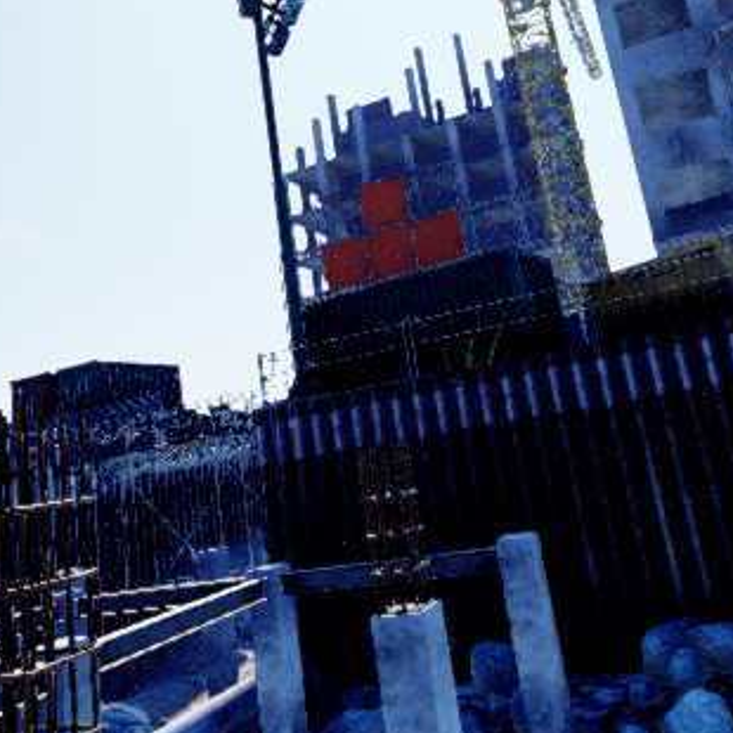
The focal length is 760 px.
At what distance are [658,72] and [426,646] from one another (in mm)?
28337

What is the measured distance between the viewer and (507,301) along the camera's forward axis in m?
16.8

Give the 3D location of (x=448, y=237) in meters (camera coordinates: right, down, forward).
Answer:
(6.39, -10.05, 56.51)

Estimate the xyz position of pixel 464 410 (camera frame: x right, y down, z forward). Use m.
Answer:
(2.13, 0.82, 16.11)

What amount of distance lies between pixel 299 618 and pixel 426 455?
4.65 meters

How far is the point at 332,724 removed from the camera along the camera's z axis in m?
15.0

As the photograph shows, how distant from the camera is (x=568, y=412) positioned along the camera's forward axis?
50.1 feet

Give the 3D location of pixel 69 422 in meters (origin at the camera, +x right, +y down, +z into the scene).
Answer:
(-13.39, 2.22, 36.41)

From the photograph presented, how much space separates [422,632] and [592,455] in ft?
24.9

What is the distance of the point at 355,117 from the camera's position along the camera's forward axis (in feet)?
205

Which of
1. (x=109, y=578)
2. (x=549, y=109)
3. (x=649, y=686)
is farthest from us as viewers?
(x=549, y=109)

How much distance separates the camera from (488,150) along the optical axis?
61.7 metres

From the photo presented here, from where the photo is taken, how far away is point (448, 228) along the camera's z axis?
56556 mm

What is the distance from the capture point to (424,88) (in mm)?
68592

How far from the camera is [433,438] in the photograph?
16.5 meters

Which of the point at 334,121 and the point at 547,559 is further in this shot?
the point at 334,121

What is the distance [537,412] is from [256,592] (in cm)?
638

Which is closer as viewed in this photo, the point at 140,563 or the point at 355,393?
the point at 355,393

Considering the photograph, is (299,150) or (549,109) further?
(299,150)

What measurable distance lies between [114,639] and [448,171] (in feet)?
171

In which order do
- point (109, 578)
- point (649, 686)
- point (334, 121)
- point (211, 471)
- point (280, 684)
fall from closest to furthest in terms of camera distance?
point (649, 686)
point (280, 684)
point (109, 578)
point (211, 471)
point (334, 121)

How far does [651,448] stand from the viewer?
14521 mm

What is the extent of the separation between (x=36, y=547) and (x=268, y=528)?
13058 millimetres
